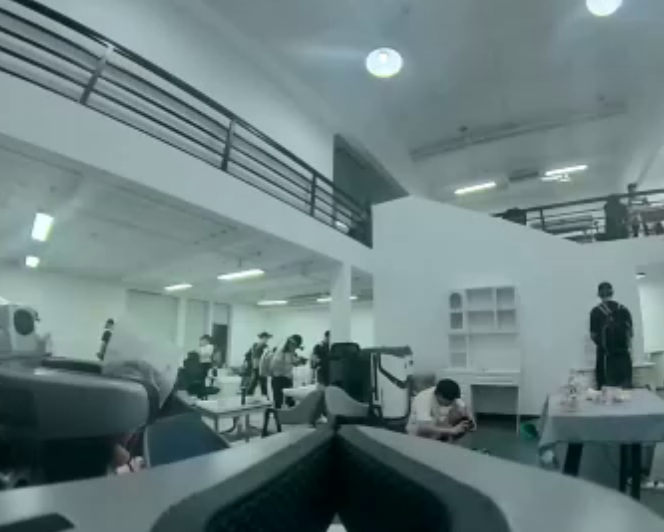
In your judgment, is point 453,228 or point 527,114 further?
point 527,114

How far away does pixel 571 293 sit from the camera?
4.001 meters

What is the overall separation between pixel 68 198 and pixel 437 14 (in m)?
6.373

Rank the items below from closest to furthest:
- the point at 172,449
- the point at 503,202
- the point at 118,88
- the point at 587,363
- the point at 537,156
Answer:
the point at 172,449
the point at 118,88
the point at 587,363
the point at 537,156
the point at 503,202

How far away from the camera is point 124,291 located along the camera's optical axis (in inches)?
252.55

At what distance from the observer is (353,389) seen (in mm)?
3795

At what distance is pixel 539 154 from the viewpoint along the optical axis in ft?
25.356

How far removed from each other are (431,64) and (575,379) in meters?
6.189

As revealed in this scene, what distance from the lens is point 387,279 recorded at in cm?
550.1

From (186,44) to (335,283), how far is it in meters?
4.309

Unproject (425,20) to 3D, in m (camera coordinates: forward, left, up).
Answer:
(4.409, -1.658, 4.387)

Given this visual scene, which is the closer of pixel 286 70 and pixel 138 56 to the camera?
pixel 138 56

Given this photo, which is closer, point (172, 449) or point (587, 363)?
point (172, 449)

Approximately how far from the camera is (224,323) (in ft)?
26.663

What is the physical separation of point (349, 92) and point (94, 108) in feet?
16.298

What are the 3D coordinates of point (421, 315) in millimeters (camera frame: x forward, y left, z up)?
(4974, -1529, -848)

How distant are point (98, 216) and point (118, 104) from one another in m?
1.811

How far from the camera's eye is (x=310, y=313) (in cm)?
805.2

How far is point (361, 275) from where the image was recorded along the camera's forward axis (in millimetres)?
5833

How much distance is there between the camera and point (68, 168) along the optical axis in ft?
7.457

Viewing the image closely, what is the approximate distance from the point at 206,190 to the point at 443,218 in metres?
3.950

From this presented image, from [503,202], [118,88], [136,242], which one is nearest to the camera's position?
[118,88]

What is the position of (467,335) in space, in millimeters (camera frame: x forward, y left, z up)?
(4463, -2146, -1100)
